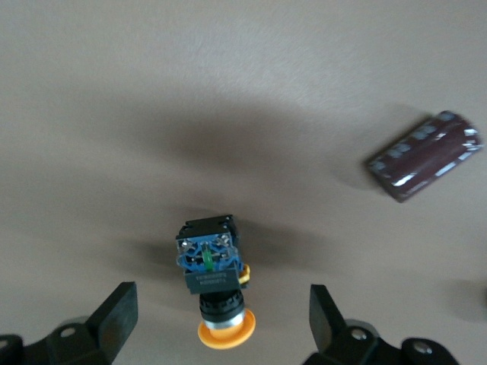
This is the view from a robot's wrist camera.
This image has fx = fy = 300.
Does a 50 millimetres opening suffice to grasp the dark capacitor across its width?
Yes
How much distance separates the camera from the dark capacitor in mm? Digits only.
158
